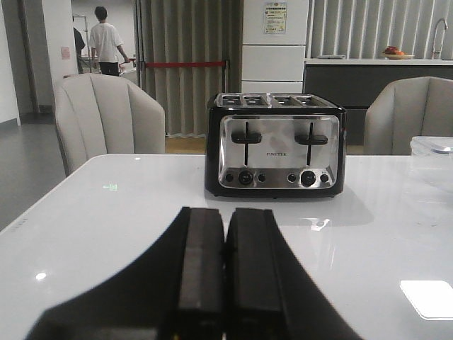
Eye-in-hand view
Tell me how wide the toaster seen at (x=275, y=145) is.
The toaster seen at (x=275, y=145): about 25.1 centimetres.

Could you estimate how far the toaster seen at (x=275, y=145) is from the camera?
62.9 centimetres from the camera.

